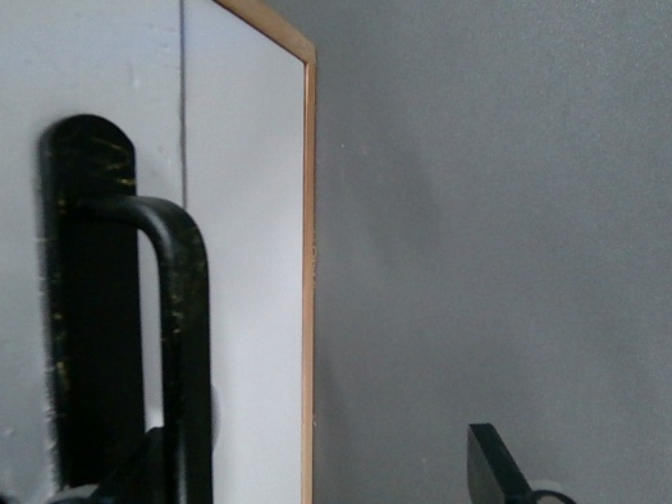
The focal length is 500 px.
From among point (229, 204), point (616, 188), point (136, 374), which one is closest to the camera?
point (136, 374)

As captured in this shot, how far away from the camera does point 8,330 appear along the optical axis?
0.390 ft

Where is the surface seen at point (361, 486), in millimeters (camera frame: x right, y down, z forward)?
(15, 142, 293)

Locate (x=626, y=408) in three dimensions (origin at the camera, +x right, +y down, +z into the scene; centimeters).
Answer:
(14.5, 7.8, 23.7)

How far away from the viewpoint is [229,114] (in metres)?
0.205

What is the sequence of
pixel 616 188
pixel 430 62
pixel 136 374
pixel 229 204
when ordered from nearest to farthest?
pixel 136 374
pixel 229 204
pixel 616 188
pixel 430 62

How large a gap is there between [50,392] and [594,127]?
0.799ft

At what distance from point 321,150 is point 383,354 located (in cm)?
12.2

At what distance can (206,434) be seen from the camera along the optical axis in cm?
13.3

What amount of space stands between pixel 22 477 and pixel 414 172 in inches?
8.33

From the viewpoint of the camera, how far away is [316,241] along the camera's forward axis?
0.956 ft

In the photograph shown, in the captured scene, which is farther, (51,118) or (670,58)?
(670,58)

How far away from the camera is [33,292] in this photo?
0.125 m

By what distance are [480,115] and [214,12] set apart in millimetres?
136

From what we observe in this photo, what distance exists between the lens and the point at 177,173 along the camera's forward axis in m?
0.175

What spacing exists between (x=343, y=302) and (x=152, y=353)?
0.464 feet

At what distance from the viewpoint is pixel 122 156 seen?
0.147 m

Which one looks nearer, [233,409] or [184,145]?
[184,145]

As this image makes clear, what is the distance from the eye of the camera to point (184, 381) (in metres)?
0.126

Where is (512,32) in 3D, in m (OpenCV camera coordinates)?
(0.087, -0.108, 0.244)

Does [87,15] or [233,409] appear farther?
[233,409]

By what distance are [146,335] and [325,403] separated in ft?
0.533

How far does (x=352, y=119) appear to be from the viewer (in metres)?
0.277
